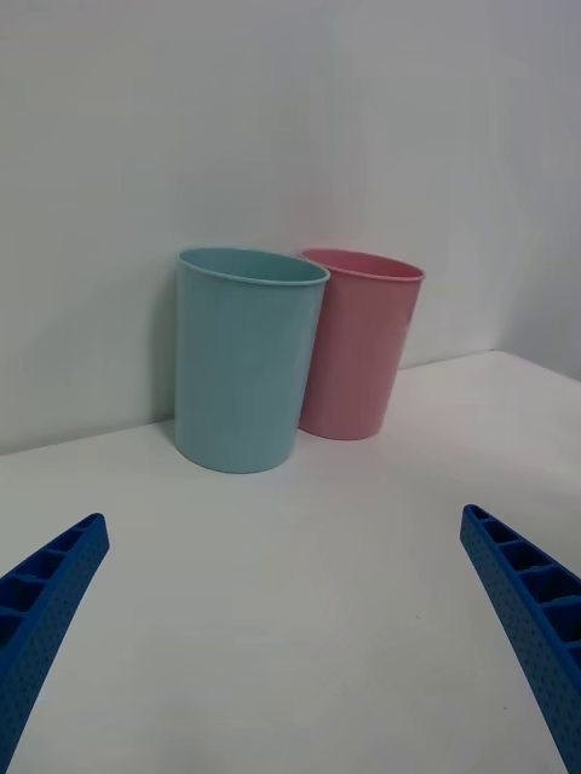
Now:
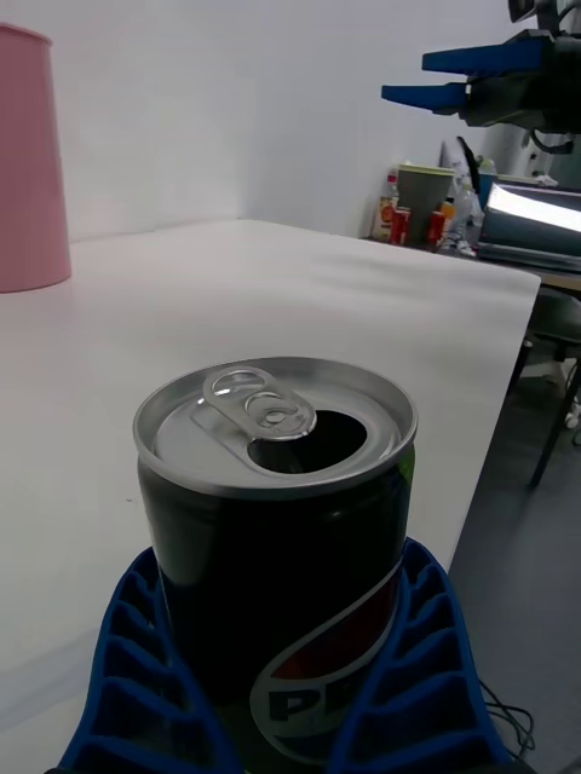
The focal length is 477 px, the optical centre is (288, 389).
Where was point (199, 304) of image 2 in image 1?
[491, 481]
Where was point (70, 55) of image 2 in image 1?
[409, 246]
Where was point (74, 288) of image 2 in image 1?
[389, 442]
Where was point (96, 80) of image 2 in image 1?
[420, 260]
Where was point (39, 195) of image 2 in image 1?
[386, 376]
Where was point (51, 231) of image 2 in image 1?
[384, 398]
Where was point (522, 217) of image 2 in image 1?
out of view
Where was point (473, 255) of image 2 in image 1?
out of view
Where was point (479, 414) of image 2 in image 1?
out of view
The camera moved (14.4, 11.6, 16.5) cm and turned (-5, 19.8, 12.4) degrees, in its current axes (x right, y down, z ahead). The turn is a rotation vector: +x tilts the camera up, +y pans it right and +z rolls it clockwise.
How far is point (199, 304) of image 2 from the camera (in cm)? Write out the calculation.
Same point in image 1: (491, 481)
Lens distortion: small
Corrected for the turn = (491, 481) rotated by (5, -19.8, -12.4) degrees = (324, 408)
Parallax in x = 324 - 199 = 125 px
Pixels from centre = 324 - 288 = 36 px
Depth = (focal length × move right - pixels from centre × move ahead) / parallax = (477 × 14.4 - 36 × 16.5) / 125 = (6868.8 - 594) / 125 = 6274.8 / 125 = 50.2 cm
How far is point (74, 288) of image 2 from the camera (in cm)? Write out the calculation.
Same point in image 1: (389, 442)
Lens distortion: small
Corrected for the turn = (389, 442) rotated by (5, -19.8, -12.4) degrees = (228, 395)
Parallax in x = 228 - 74 = 154 px
Pixels from centre = 228 - 288 = -60 px
Depth = (focal length × move right - pixels from centre × move ahead) / parallax = (477 × 14.4 - (-60) × 16.5) / 154 = (6868.8 - (-990)) / 154 = 7858.8 / 154 = 51.0 cm
